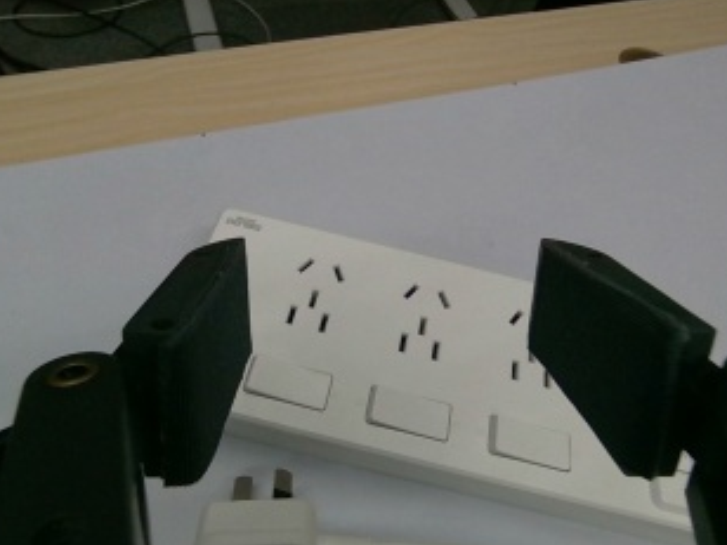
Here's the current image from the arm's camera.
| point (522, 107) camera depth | 32.3 cm |
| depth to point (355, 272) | 21.2 cm |
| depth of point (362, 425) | 17.9 cm |
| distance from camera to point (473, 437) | 18.1 cm |
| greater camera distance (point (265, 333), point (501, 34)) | Point (501, 34) |
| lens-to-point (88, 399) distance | 6.5 cm |
